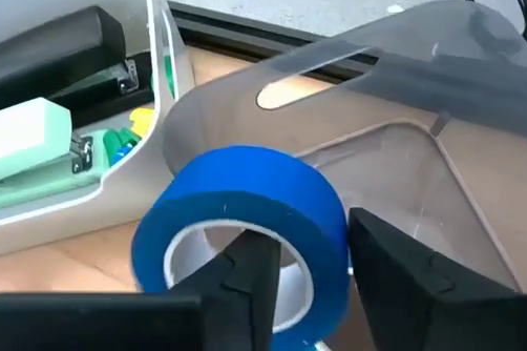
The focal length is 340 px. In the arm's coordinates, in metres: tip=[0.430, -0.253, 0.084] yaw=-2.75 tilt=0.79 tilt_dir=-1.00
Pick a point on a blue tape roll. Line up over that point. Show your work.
Blue tape roll: at (244, 225)
Where the gripper would land: (312, 222)
Gap right in the image ≈ -0.014 m
Gap up in the image ≈ -0.007 m
Image right, in the arm's axes = (cos(yaw), sin(yaw)) = (cos(-2.75), sin(-2.75)) = (-0.924, -0.382)
Image up, in the arm's axes = (-sin(yaw), cos(yaw)) = (0.382, -0.924)
Move = gap right × image right + gap up × image up = -0.014 × (-0.924, -0.382) + (-0.007) × (0.382, -0.924) = (0.010, 0.012) m
Target = tip + move = (0.430, -0.253) + (0.010, 0.012) = (0.440, -0.241) m
Length of the move = √(0.010² + 0.012²) = 0.016 m
Lined up before moving (within 0.02 m)? 0.016 < 0.02, so yes
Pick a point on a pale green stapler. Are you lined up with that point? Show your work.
Pale green stapler: at (17, 145)
Where the gripper would land: (312, 222)
Gap right in the image ≈ -0.147 m
Gap up in the image ≈ 0.050 m
Image right, in the arm's axes = (cos(yaw), sin(yaw)) = (cos(-2.75), sin(-2.75)) = (-0.924, -0.382)
Image up, in the arm's axes = (-sin(yaw), cos(yaw)) = (0.382, -0.924)
Move = gap right × image right + gap up × image up = -0.147 × (-0.924, -0.382) + 0.050 × (0.382, -0.924) = (0.155, 0.010) m
Target = tip + move = (0.430, -0.253) + (0.155, 0.010) = (0.585, -0.243) m
Length of the move = √(0.155² + 0.010²) = 0.155 m
Lined up (within 0.02 m)? 0.155 ≥ 0.02, so no
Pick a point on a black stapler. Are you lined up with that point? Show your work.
Black stapler: at (33, 50)
Where the gripper would land: (312, 222)
Gap right in the image ≈ -0.150 m
Gap up in the image ≈ 0.104 m
Image right, in the arm's axes = (cos(yaw), sin(yaw)) = (cos(-2.75), sin(-2.75)) = (-0.924, -0.382)
Image up, in the arm's axes = (-sin(yaw), cos(yaw)) = (0.382, -0.924)
Move = gap right × image right + gap up × image up = -0.150 × (-0.924, -0.382) + 0.104 × (0.382, -0.924) = (0.178, -0.039) m
Target = tip + move = (0.430, -0.253) + (0.178, -0.039) = (0.608, -0.292) m
Length of the move = √(0.178² + (-0.039)²) = 0.182 m
Lined up (within 0.02 m)? 0.182 ≥ 0.02, so no
